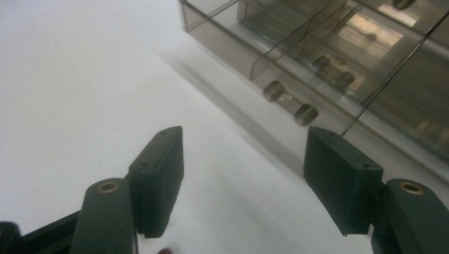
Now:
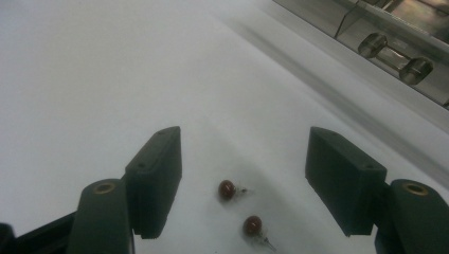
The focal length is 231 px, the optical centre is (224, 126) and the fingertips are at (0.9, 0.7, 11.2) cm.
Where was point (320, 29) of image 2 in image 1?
[240, 72]
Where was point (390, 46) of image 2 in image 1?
[287, 92]
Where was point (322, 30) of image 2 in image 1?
[242, 73]
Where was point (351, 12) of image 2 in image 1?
[257, 62]
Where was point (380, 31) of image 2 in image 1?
[281, 79]
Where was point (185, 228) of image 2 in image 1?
out of view
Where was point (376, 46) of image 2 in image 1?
[275, 92]
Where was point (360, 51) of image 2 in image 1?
[264, 95]
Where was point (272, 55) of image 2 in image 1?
[205, 91]
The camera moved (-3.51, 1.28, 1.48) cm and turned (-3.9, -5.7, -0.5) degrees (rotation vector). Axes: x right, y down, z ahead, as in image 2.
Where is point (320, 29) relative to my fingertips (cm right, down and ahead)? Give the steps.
In image 1: (240, 72)
Lens distortion: small
Without the rotation = (240, 72) rotated by (3.9, 5.7, 0.5) degrees = (264, 55)
Shift in x = 264 − 320 = -56 px
Pixels from centre = 264 − 224 = 40 px
Depth = (focal length × move right − pixels from centre × move ahead) / shift = (231 × (-3.51) − 40 × 1.48) / (-56) = (-810.81 − 59.2) / (-56) = -870.01 / (-56) = 15.5 cm
Right of the camera = (x − centre x) × depth / focal length = (320 − 224) × 15.5 / 231 = 6.4 cm
Down from the camera = (y − centre y) × depth / focal length = (29 − 126) × 15.5 / 231 = -6.5 cm
Offset = (right, down, depth) − fingertips = (6.4, -6.5, 15.5) − (0.9, 0.7, 11.2) = (5.5, -7.2, 4.3) cm
Between the fingers? no
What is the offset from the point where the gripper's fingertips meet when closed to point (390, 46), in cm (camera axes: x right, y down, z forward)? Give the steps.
In image 1: (287, 92)
Lens distortion: small
Without the rotation = (287, 92) rotated by (3.9, 5.7, 0.5) degrees = (314, 75)
Shift in x = 314 − 390 = -76 px
Pixels from centre = 314 − 224 = 90 px
Depth = (focal length × move right − pixels from centre × move ahead) / shift = (231 × (-3.51) − 90 × 1.48) / (-76) = (-810.81 − 133.2) / (-76) = -944.01 / (-76) = 12.4 cm
Right of the camera = (x − centre x) × depth / focal length = (390 − 224) × 12.4 / 231 = 8.9 cm
Down from the camera = (y − centre y) × depth / focal length = (46 − 126) × 12.4 / 231 = -4.3 cm
Offset = (right, down, depth) − fingertips = (8.9, -4.3, 12.4) − (0.9, 0.7, 11.2) = (8.0, -5.0, 1.2) cm
Between the fingers? no
